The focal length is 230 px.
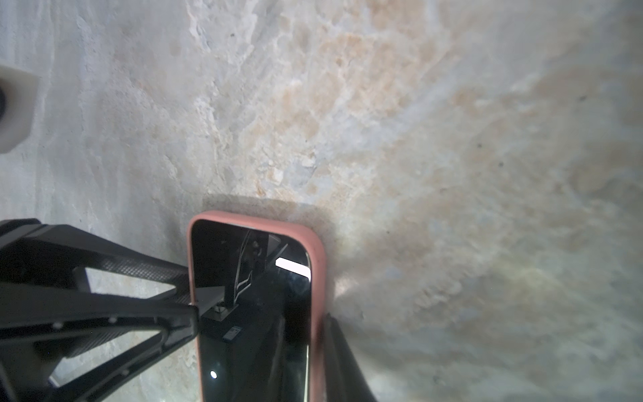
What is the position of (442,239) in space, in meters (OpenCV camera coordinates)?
(0.047, 0.012, 0.076)

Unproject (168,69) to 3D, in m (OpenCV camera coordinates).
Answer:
(-0.073, -0.067, 0.122)

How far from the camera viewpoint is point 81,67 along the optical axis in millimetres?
160

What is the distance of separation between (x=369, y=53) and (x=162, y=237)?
15.0 centimetres

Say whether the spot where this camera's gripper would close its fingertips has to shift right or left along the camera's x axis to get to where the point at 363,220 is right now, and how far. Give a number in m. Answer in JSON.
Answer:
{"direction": "right", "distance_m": 0.024}

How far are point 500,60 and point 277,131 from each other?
0.076 meters

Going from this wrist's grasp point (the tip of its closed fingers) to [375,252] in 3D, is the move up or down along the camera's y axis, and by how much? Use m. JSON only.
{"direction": "up", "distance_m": 0.032}

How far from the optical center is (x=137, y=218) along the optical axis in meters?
0.156

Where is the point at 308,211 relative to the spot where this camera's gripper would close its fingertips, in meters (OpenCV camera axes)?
(0.003, -0.046, 0.003)

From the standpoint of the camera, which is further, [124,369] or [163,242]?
[163,242]

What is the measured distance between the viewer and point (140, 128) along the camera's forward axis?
14.0 centimetres

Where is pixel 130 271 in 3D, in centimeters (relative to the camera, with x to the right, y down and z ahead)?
(-9.0, 3.4, 11.7)

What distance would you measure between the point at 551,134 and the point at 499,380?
0.074 meters

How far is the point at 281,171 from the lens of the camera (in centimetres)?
10.0

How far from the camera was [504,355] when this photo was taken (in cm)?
7.3

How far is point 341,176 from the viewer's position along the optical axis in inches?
3.50

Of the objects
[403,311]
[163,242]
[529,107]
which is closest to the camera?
[529,107]

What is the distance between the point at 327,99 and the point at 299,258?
58mm

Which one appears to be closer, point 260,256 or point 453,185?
point 453,185

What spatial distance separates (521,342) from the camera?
71mm

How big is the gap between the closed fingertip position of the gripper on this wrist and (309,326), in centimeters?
0.7

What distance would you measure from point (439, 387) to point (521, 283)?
47 mm

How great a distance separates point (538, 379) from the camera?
0.230 ft

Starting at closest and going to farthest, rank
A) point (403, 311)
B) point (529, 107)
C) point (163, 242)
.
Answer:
point (529, 107), point (403, 311), point (163, 242)

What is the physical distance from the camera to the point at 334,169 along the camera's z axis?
90 millimetres

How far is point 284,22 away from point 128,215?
157 millimetres
